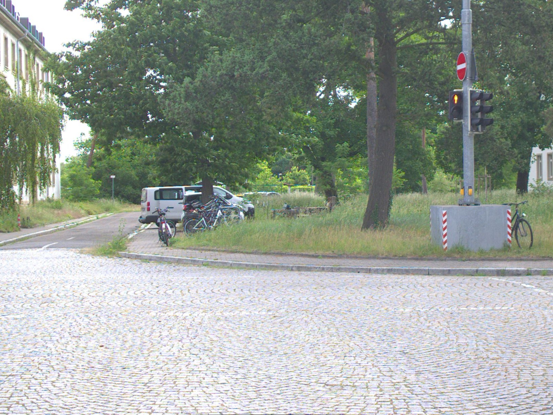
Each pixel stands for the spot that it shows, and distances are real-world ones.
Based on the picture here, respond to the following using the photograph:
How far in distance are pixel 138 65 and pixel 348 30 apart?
16.1 metres

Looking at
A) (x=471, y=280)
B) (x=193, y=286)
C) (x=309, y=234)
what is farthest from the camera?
(x=309, y=234)

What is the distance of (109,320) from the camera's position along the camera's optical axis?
13.7 metres

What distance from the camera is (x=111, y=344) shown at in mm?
11646

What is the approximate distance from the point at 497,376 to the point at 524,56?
78.5 ft

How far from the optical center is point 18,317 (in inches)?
560

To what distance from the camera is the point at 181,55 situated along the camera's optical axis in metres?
43.5

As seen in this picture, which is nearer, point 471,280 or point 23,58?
point 471,280

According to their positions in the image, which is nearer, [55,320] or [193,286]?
[55,320]

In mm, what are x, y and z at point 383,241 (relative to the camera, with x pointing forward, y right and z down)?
(26607, 2400, 765)

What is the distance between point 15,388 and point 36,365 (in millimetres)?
1201

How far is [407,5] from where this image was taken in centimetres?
2765

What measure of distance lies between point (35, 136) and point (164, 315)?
40.5 metres

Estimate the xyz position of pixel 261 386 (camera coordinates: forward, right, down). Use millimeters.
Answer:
(9176, -120, 1376)

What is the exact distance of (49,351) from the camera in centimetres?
1125

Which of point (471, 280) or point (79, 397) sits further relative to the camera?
point (471, 280)

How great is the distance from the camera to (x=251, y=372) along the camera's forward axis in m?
9.82

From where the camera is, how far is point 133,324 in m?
13.4

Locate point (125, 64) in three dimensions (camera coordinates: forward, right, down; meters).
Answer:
(44.63, -5.68, -5.35)

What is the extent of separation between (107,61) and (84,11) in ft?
6.84

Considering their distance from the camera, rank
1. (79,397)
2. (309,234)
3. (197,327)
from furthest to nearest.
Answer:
(309,234) > (197,327) > (79,397)

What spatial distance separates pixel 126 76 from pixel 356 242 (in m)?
22.7

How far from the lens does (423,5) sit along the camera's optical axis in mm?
27915
